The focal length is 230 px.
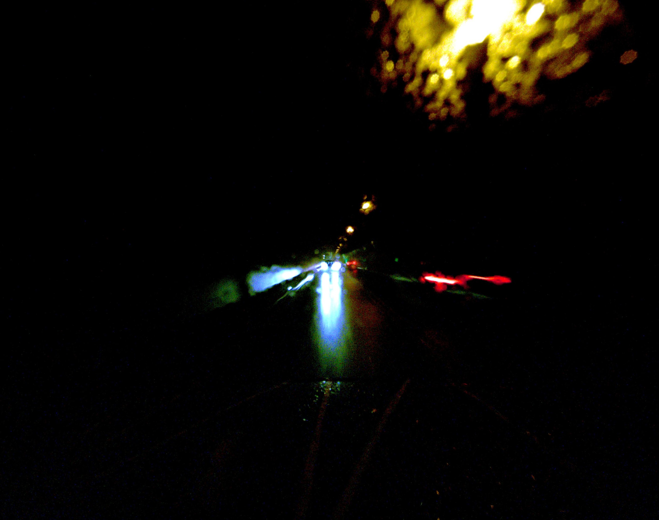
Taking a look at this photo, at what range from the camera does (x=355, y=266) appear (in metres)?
37.0

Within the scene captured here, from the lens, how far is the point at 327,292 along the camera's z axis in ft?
40.6

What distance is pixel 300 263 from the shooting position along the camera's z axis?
2537cm

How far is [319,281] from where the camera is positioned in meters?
18.0

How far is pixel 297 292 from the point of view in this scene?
12.6 metres

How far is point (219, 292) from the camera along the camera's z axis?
7145mm

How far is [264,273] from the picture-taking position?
12066 millimetres

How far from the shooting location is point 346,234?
30.4 m

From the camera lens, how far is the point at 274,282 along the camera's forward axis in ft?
44.0

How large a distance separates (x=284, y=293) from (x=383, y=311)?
551cm

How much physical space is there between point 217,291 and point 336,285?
979 centimetres

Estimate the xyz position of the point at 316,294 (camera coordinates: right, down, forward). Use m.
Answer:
(-0.71, 1.58, 11.29)

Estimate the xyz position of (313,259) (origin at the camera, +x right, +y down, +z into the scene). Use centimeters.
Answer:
(-330, -63, 4474)

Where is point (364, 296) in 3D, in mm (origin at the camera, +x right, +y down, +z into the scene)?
(1544, 1565, 10673)

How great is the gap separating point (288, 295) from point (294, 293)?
1558 millimetres

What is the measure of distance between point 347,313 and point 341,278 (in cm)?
1401
